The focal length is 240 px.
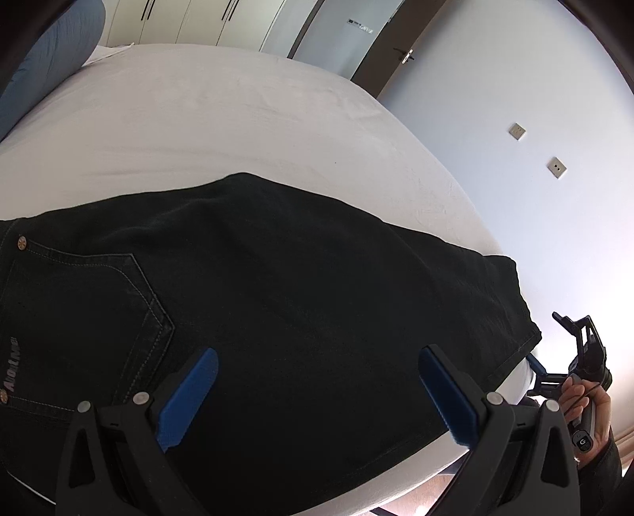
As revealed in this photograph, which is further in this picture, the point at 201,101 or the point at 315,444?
the point at 201,101

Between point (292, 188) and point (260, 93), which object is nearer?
point (292, 188)

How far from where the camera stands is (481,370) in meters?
0.207

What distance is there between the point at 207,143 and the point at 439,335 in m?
0.320

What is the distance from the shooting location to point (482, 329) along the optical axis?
0.241 metres

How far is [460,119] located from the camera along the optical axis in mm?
1215

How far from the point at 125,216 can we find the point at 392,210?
29.3 cm

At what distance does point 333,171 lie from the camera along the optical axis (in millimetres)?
292

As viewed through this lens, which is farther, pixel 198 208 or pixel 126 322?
pixel 198 208

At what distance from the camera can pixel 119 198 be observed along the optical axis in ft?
0.482

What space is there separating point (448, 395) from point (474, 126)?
1.750 metres

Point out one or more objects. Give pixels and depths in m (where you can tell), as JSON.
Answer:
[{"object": "blue duvet", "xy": [47, 59]}, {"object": "white bed", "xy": [222, 131], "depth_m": 0.251}]

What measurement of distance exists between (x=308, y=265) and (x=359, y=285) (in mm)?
47

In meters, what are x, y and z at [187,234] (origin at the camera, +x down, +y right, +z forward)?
(-0.026, -0.091, 0.156)

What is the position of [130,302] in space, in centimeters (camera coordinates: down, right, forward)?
(1.9, -11.0, 11.4)

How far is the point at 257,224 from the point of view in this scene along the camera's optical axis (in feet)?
0.613

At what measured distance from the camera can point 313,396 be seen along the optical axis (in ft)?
0.445

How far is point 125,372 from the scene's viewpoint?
91mm
